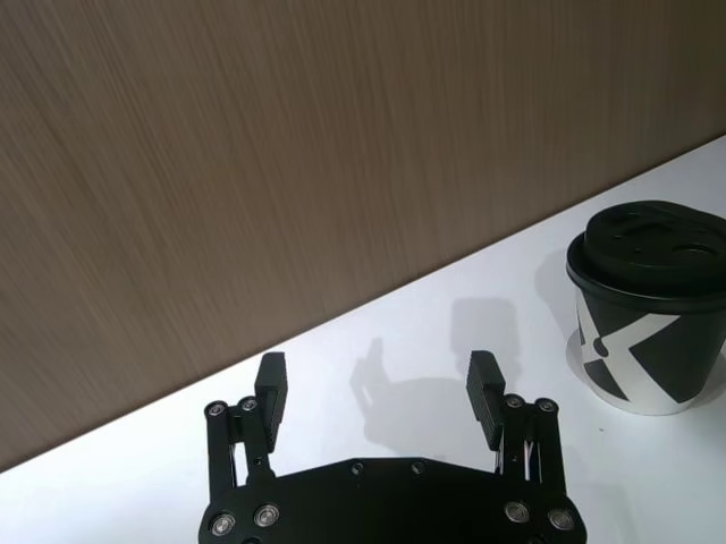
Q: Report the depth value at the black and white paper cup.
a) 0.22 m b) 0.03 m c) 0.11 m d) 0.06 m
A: a) 0.22 m
